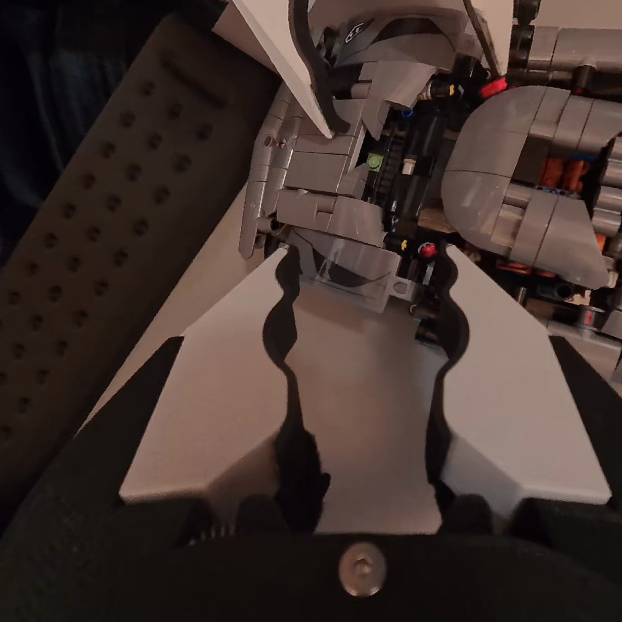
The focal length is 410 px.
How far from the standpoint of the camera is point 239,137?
226 millimetres

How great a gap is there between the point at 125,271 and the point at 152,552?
214 millimetres

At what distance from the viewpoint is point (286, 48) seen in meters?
0.14

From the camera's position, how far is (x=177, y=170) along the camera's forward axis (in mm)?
236

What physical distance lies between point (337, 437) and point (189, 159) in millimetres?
171

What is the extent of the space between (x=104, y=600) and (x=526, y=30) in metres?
0.19

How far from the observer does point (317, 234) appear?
171 mm

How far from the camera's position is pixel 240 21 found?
0.24m

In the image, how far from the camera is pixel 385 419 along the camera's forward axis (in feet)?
0.67

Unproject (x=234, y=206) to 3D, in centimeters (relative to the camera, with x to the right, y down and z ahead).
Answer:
(-4.2, -6.2, 24.4)

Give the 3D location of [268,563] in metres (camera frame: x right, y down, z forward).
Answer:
(-0.004, 0.030, 0.053)

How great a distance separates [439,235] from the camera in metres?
0.15

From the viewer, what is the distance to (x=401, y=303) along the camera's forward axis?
19.4 cm

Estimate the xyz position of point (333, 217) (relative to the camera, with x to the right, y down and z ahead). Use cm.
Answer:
(1.1, -3.9, 16.2)

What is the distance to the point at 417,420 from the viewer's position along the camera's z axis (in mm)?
199

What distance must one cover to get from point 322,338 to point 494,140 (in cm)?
12.9

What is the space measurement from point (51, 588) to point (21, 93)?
1.414 ft
